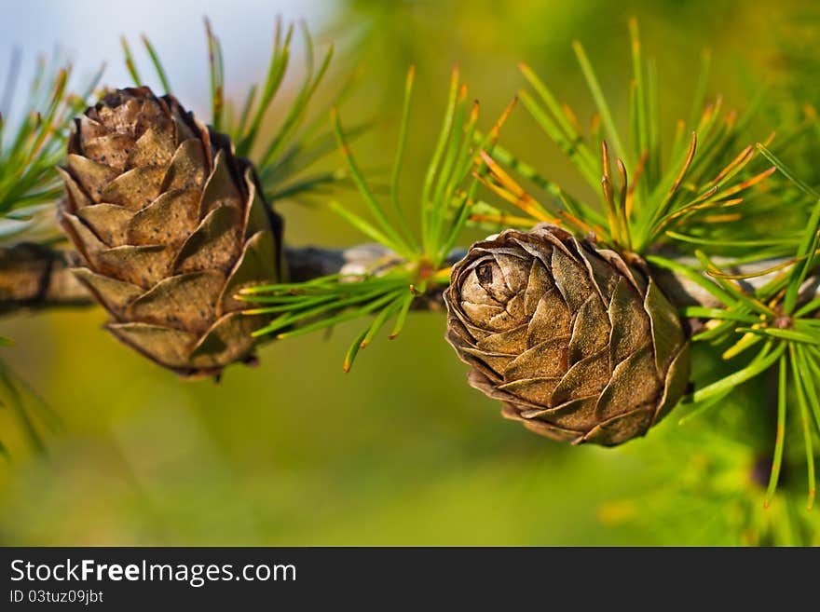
[INFO] the brown pine cone at pixel (x=169, y=230) z-depth: 11.8cm.
[INFO] d(the surface at (x=125, y=103), the brown pine cone at pixel (x=169, y=230)): 1.3cm.
[INFO] depth of the surface at (x=125, y=103): 11.7cm.
[INFO] distance from camera to the surface at (x=411, y=258): 12.6cm.
[INFO] the surface at (x=595, y=317) ↔ the surface at (x=53, y=155) distance: 7.2cm.
[INFO] viewer distance to the surface at (x=53, y=155): 14.2cm.
[INFO] sensor-to-surface at (x=595, y=317) distance: 10.8cm.
